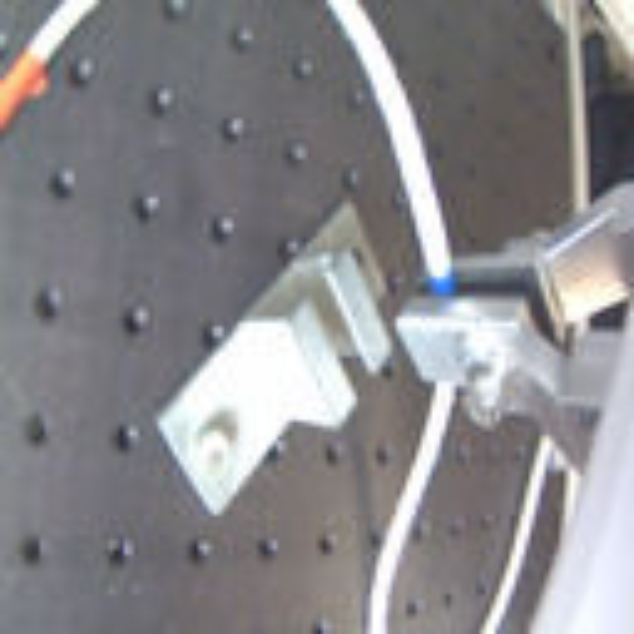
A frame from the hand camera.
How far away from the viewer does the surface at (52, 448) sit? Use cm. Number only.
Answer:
13
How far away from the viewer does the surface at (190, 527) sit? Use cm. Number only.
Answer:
15
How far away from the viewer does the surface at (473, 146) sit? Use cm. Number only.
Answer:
24
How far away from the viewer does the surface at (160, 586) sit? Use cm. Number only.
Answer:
14
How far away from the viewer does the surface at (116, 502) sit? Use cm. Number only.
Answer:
14
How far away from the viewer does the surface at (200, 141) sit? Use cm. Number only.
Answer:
15
